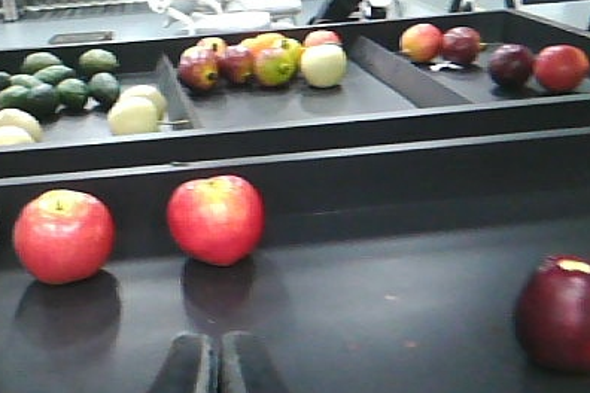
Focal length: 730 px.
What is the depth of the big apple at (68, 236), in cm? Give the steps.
True size ≈ 9.7 cm
Edges: (14, 236), (113, 236)
Size in the image = 113 - 14 = 99 px
Distance from the camera = focal length × true size / size in the image = 730 × 9.7 / 99 = 71.5 cm
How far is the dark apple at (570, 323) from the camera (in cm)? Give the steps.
True size ≈ 8.3 cm
Edges: (570, 256), (570, 371)
Size in the image = 371 - 256 = 115 px
Distance from the camera = focal length × true size / size in the image = 730 × 8.3 / 115 = 52.7 cm
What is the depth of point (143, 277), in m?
0.75
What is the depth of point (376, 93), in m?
1.32
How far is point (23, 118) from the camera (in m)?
1.08
